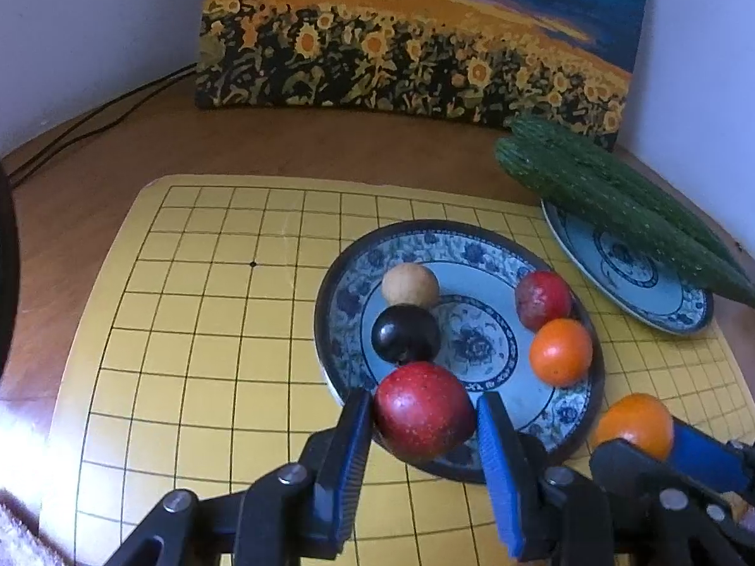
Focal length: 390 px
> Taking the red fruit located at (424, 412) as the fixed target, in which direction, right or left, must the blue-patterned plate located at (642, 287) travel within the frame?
left
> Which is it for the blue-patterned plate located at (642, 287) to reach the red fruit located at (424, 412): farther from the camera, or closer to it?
closer
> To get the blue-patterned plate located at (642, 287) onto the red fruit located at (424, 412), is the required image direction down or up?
down
